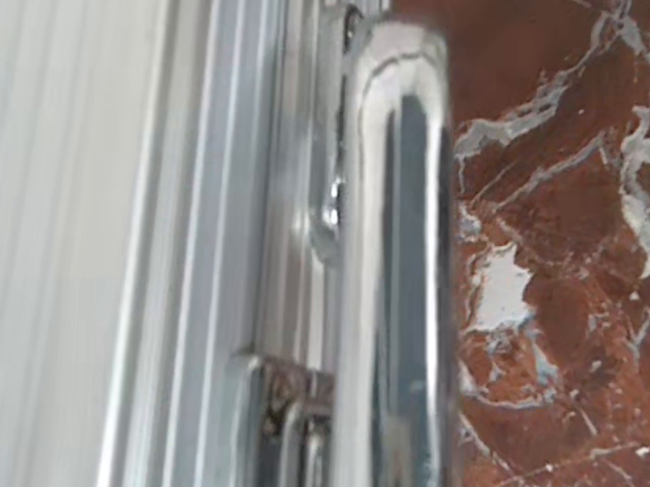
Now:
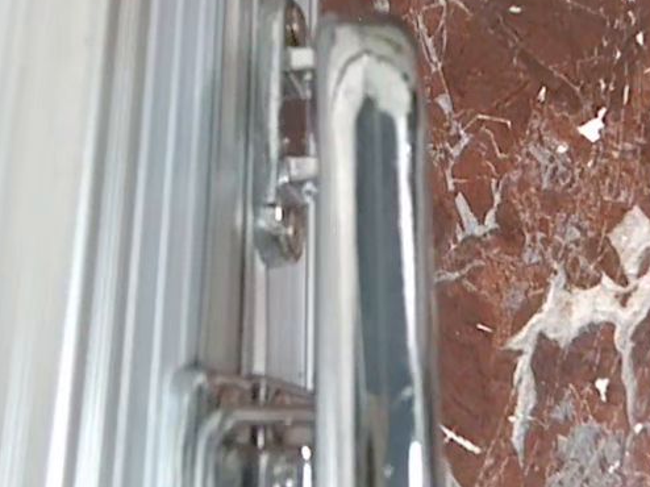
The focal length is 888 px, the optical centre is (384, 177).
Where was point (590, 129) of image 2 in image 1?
out of view
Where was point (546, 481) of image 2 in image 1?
out of view
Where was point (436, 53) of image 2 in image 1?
out of view
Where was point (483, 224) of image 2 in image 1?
out of view
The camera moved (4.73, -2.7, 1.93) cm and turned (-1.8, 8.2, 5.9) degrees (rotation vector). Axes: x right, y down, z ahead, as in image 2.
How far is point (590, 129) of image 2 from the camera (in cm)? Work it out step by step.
Same point in image 1: out of view, so can't triangulate
Estimated depth ≈ 22.8 cm
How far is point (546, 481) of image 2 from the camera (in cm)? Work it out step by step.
Same point in image 1: out of view, so can't triangulate
Estimated depth ≈ 20.0 cm
